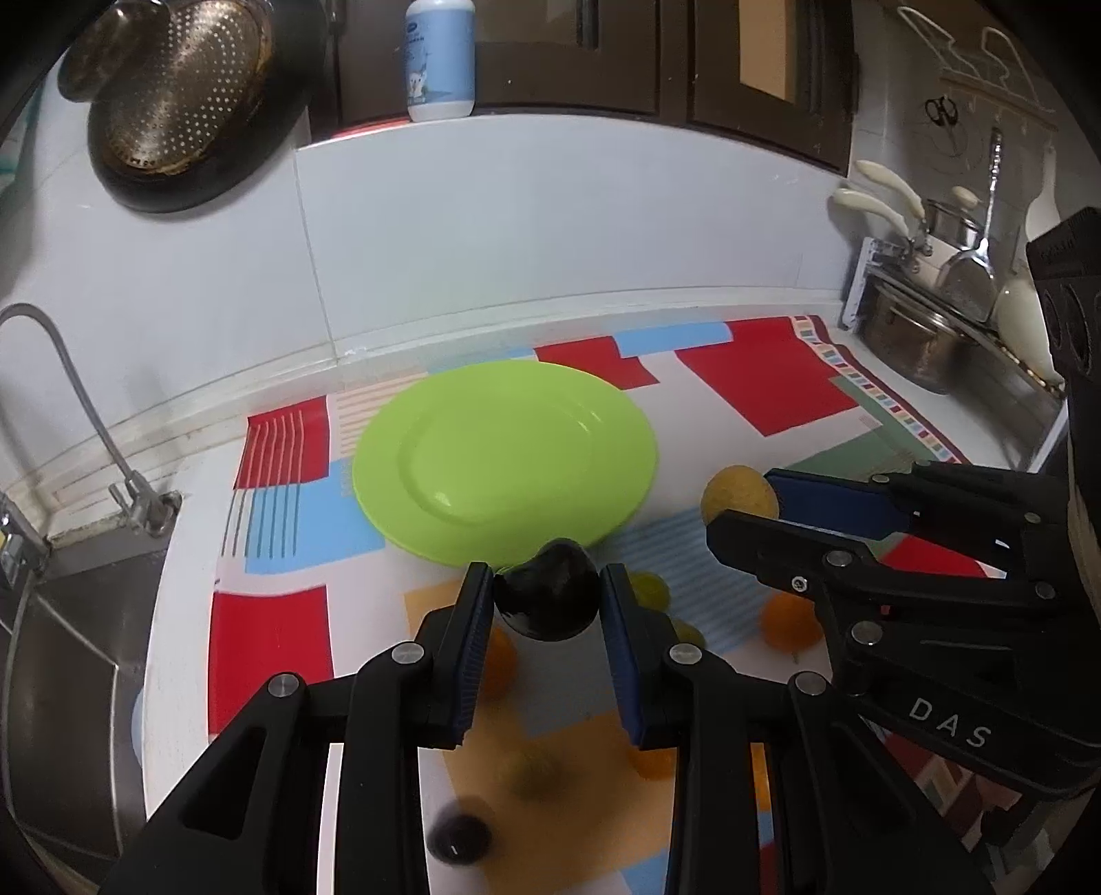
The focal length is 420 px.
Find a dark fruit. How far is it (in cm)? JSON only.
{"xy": [549, 601], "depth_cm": 10.7}
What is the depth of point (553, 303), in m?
0.399
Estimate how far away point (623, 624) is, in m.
0.091
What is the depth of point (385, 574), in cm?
24.0
